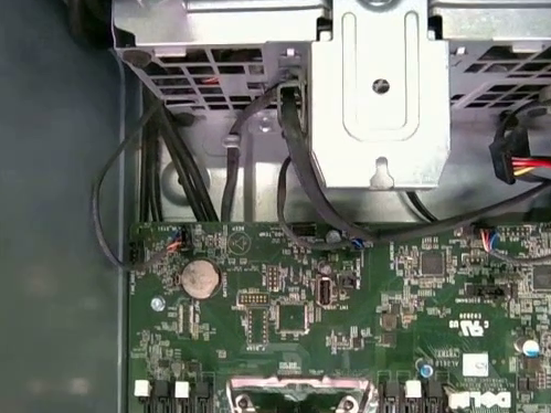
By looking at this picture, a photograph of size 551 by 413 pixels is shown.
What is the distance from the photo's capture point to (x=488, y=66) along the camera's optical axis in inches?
7.30

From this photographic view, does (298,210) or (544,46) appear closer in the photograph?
(544,46)

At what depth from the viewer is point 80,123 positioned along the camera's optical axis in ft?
0.608

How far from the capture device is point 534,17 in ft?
0.520

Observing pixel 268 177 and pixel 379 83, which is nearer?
pixel 379 83

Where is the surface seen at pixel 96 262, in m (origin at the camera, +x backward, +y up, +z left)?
(-0.202, -0.026, 0.084)

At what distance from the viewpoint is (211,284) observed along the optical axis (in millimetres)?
227

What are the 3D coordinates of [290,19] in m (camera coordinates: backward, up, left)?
(-0.160, 0.067, -0.005)

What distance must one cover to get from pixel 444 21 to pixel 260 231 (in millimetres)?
129

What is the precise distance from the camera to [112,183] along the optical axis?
8.63 inches

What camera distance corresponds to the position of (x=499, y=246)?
0.761 feet

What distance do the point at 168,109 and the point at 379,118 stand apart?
0.131 metres

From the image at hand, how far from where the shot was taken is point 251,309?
0.232 meters

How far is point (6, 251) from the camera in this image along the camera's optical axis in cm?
13.2

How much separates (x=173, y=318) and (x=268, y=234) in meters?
0.069

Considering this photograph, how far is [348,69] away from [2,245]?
128 millimetres

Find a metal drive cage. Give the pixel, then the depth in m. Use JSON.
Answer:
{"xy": [380, 89], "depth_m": 0.156}
